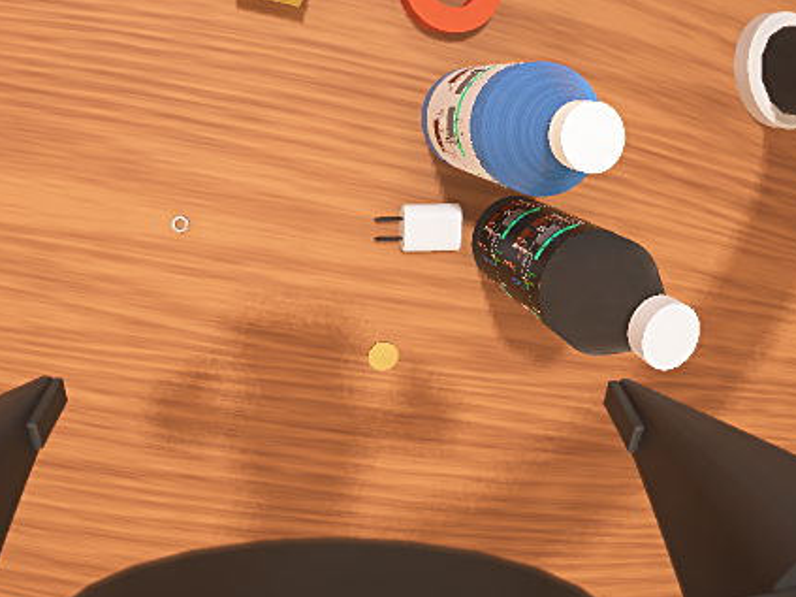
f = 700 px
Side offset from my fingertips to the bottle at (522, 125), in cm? 8.2cm right.
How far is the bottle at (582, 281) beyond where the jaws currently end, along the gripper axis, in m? Roughly 0.178m.
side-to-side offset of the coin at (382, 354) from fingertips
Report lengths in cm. 3.0cm right.
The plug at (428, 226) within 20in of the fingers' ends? Yes.
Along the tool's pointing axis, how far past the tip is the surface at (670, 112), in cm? Roughly 35.1cm.
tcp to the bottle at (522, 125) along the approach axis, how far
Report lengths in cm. Roughly 19.3cm.
